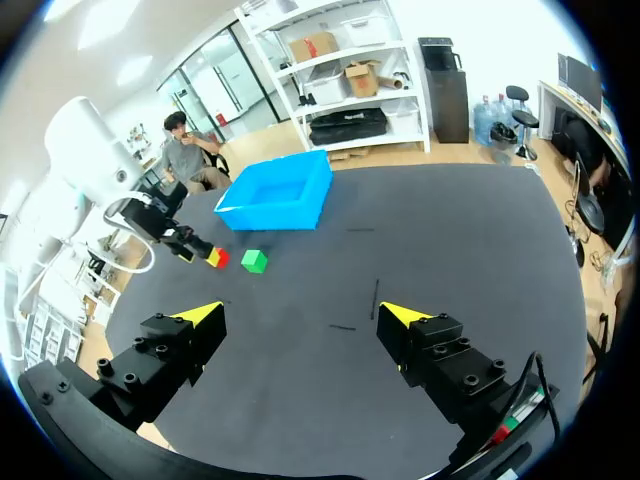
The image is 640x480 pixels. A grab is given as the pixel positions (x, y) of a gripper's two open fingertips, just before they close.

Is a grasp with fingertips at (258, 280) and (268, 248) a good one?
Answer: Yes

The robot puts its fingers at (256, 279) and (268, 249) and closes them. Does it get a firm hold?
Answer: Yes

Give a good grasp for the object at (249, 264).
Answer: [[248, 280], [264, 249]]

